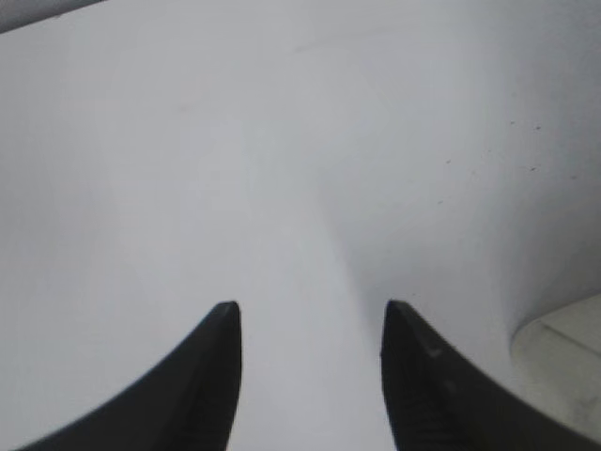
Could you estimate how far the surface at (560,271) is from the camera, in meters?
I'd estimate 0.343 m.
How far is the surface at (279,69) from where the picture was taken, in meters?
Roughly 0.363 m.
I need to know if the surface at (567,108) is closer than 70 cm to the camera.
yes
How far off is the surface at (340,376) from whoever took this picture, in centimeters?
Somewhere near 34.9 cm.
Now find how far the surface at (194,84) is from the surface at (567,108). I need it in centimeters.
28.4 cm
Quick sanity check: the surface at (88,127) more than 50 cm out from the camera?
no
